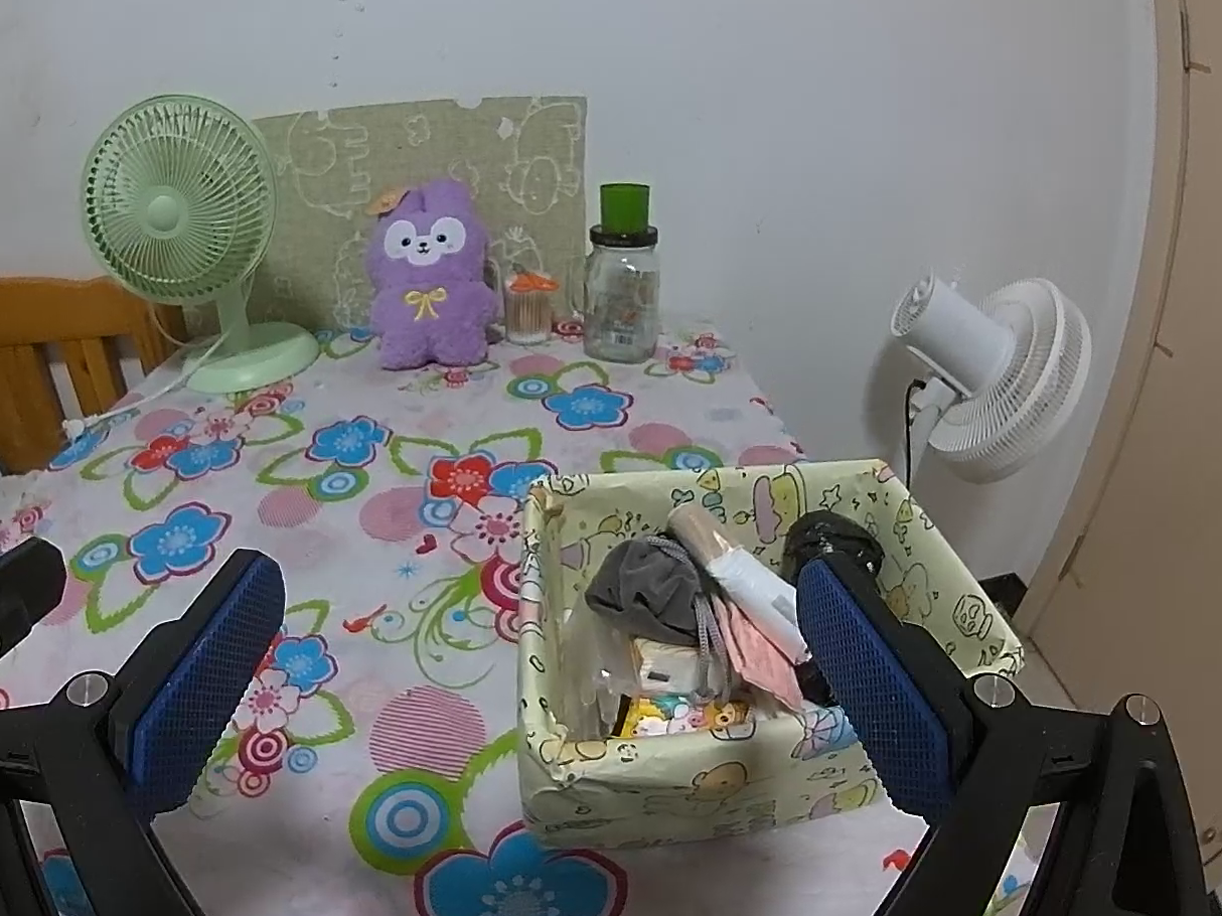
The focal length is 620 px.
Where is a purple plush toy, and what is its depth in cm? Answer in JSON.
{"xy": [434, 305], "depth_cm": 65.0}
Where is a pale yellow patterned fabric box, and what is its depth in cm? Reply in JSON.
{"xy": [781, 769], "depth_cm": 16.7}
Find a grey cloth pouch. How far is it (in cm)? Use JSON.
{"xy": [646, 582], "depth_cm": 25.5}
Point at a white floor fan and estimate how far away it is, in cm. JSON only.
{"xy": [1010, 364], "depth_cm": 61.2}
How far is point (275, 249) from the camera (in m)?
0.753
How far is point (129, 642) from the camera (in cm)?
30.3
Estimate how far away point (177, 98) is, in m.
0.469
